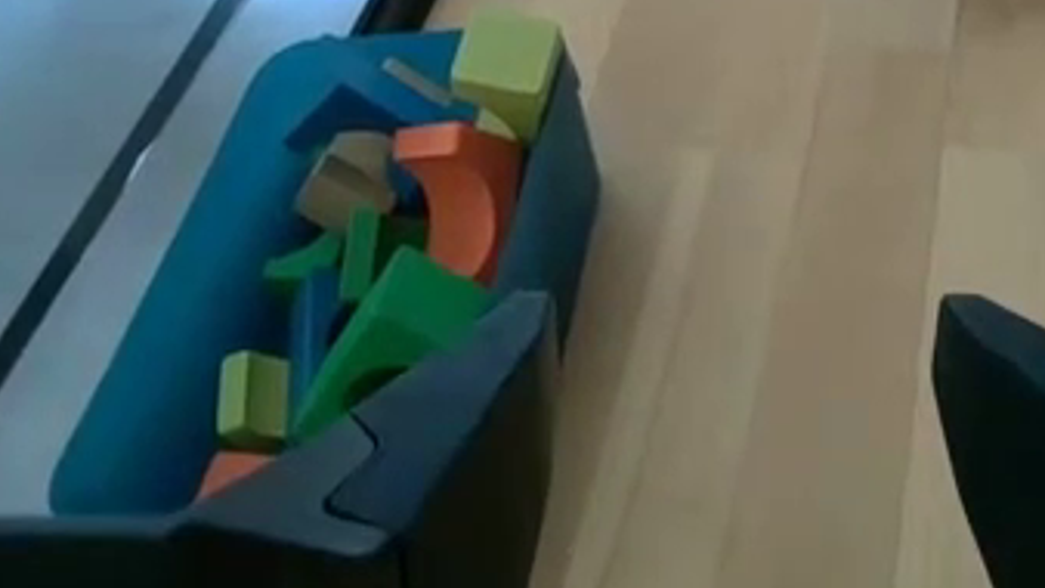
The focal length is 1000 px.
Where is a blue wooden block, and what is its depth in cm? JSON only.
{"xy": [316, 304], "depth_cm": 34.6}
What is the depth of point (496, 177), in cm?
31.3
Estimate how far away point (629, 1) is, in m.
0.444
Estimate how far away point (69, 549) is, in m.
0.035
